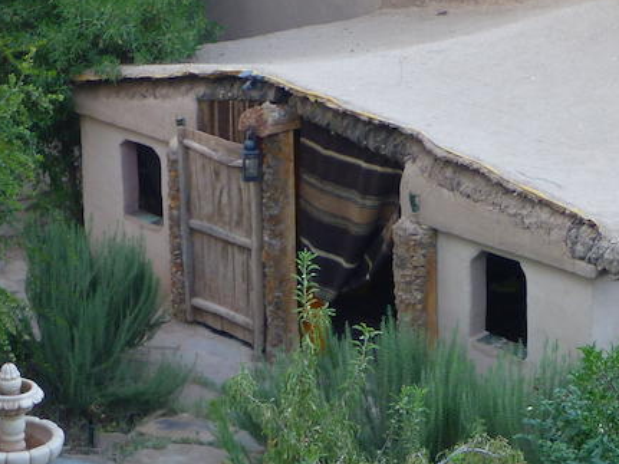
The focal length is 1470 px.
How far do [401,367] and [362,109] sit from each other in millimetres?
1866

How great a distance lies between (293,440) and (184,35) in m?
6.67

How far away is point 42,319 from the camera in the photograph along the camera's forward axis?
408 inches

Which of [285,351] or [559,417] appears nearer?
[559,417]

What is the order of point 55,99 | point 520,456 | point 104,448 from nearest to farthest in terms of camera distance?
point 520,456 → point 104,448 → point 55,99

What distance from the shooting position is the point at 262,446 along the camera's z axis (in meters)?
9.69

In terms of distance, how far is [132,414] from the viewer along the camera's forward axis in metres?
10.3

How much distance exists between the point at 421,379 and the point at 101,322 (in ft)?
8.40

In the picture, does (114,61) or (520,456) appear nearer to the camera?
(520,456)

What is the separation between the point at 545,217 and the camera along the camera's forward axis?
887cm

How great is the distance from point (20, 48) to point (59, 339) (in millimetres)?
2589

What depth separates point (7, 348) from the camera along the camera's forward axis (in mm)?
9282

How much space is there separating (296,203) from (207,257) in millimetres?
1066

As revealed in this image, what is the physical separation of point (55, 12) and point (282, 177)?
97.3 inches

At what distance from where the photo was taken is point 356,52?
38.9ft

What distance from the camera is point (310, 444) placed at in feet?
19.5

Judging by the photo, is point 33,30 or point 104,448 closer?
point 104,448

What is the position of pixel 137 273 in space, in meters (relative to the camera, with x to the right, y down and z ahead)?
(-1.29, 0.31, 10.93)

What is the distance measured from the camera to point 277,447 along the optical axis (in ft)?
20.3

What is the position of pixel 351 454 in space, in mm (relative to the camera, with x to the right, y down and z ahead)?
(170, 908, 5967)

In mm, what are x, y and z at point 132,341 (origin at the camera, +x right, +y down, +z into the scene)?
(-1303, 805, 10776)

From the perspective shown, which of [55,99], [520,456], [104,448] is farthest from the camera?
[55,99]

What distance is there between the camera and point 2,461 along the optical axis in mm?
8053
